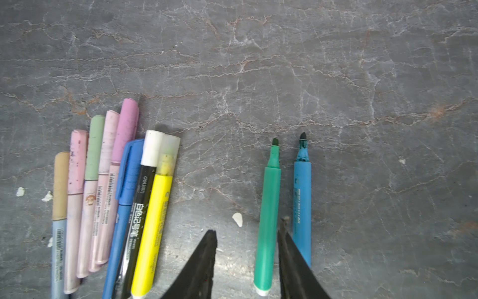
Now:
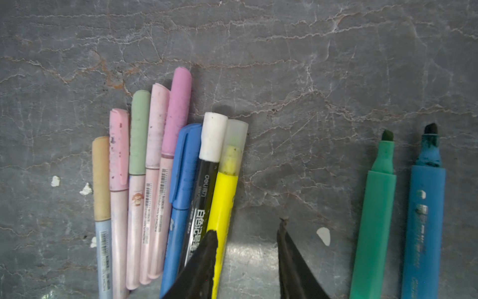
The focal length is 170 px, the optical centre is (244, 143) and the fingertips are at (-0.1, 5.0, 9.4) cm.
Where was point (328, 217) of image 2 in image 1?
[240, 205]
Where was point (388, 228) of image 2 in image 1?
[277, 208]
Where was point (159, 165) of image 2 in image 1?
[108, 171]
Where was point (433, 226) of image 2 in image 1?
[304, 203]
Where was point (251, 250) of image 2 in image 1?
[183, 236]
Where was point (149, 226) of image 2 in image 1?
[99, 221]
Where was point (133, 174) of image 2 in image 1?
[88, 179]
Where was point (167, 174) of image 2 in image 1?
[114, 177]
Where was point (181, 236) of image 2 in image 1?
[125, 227]
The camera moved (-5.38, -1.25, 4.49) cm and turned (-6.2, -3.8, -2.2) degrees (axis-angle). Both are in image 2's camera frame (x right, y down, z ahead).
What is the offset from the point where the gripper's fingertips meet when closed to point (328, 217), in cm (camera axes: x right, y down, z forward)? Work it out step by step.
Match in image 1: (240, 205)
Lens distortion: small
Without the rotation = (240, 205) rotated by (6.2, 3.8, 2.2) degrees = (249, 185)
Parallax in x = 249 - 328 = -79 px
Pixels from centre = 249 - 244 = 5 px
Depth = (focal length · move right - pixels from centre · move ahead) / parallax = (170 · (-5.38) - 5 · 4.49) / (-79) = (-914.6 - 22.45) / (-79) = -937.05 / (-79) = 11.9 cm
Right of the camera ≈ 5.8 cm
Down from the camera ≈ 4.9 cm
From the fingertips = (right, down, depth) - fingertips = (5.8, 4.9, 11.9) - (-0.1, 5.0, 9.4) = (5.9, -0.1, 2.5) cm
Between the fingers? no
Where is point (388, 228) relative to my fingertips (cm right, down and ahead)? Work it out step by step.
Match in image 1: (277, 208)
Lens distortion: small
Without the rotation = (277, 208) rotated by (6.2, 3.8, 2.2) degrees = (285, 190)
Parallax in x = 285 - 388 = -103 px
Pixels from centre = 285 - 244 = 41 px
Depth = (focal length · move right - pixels from centre · move ahead) / parallax = (170 · (-5.38) - 41 · 4.49) / (-103) = (-914.6 - 184.09) / (-103) = -1098.69 / (-103) = 10.7 cm
Right of the camera ≈ 9.1 cm
Down from the camera ≈ 5.0 cm
From the fingertips = (right, down, depth) - fingertips = (9.1, 5.0, 10.7) - (-0.1, 5.0, 9.4) = (9.2, 0.0, 1.3) cm
Between the fingers? no
